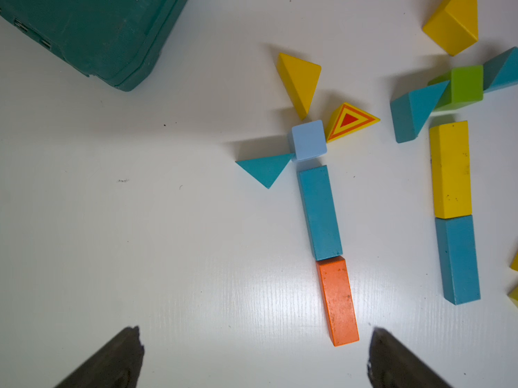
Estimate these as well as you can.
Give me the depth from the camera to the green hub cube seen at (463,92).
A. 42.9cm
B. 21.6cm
B
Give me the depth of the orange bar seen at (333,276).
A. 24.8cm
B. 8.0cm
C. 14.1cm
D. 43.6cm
A
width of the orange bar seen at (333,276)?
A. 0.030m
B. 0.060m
A
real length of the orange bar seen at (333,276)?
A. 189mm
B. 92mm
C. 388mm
B
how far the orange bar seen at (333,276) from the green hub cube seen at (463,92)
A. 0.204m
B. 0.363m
A
